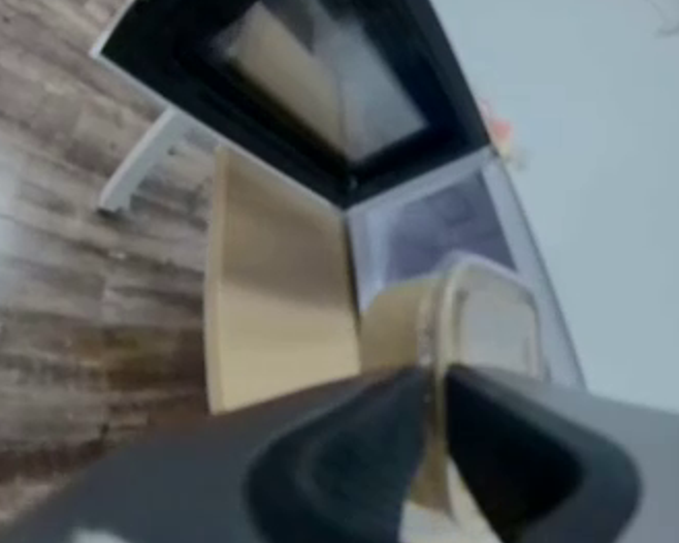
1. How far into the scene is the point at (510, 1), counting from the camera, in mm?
Along the camera's viewing axis, the point at (510, 1) is 1130 mm out.
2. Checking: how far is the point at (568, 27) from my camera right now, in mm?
From where the picture was taken, the point at (568, 27) is about 924 mm away.
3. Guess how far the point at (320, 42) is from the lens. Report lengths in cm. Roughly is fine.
The camera sees the point at (320, 42) at a depth of 21 cm.
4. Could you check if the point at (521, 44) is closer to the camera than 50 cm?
No.
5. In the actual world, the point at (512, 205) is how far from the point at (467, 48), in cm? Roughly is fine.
Measured point to point, the point at (512, 205) and the point at (467, 48) are 151 cm apart.
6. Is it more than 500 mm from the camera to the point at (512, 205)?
No.
